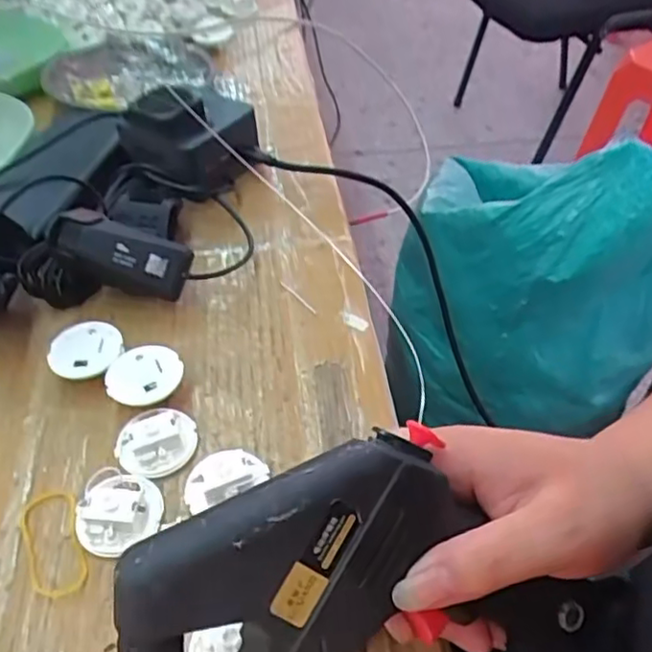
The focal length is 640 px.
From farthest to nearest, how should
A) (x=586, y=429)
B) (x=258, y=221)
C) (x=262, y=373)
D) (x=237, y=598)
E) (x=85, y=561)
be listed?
1. (x=586, y=429)
2. (x=258, y=221)
3. (x=262, y=373)
4. (x=85, y=561)
5. (x=237, y=598)

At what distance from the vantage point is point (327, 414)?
1.090 ft

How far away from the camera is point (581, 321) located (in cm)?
69.2

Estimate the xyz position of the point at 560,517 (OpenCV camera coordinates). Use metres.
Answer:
(0.080, 0.065, 0.218)

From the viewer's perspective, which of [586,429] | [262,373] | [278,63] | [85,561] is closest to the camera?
[85,561]

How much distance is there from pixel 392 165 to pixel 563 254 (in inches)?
57.22

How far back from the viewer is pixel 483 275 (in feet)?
2.298

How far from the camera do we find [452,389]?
2.599 ft

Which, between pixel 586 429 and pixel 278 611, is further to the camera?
pixel 586 429

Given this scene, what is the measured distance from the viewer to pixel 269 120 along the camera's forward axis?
1.753 feet

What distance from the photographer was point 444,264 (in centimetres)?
71.7

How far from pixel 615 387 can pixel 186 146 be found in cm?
58.5

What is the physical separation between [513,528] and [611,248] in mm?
470

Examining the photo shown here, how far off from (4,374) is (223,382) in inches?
4.89

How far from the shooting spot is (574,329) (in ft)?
2.290

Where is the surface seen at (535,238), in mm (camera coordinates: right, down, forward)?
(215, -90, 658)

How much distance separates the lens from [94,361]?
342mm

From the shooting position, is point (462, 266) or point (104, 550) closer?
point (104, 550)

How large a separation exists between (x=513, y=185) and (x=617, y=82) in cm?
60.2

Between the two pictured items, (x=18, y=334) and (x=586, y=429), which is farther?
(x=586, y=429)

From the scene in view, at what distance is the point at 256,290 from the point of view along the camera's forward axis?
401 millimetres

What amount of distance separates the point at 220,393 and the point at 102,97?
33.3 cm

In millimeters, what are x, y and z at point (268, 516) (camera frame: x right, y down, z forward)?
(-18, 59, 198)
